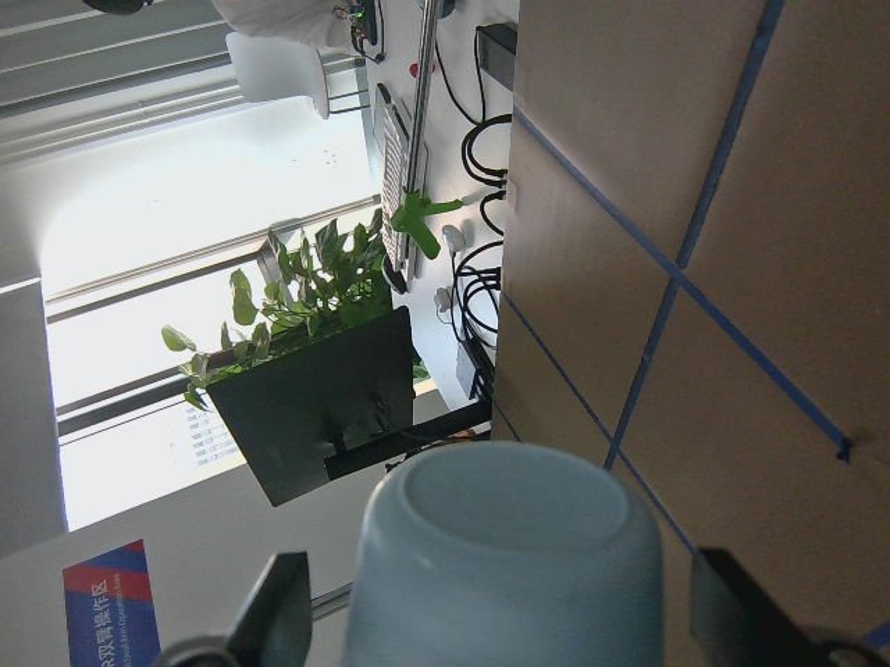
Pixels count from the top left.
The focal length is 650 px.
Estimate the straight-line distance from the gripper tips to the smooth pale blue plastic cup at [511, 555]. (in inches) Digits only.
1.5
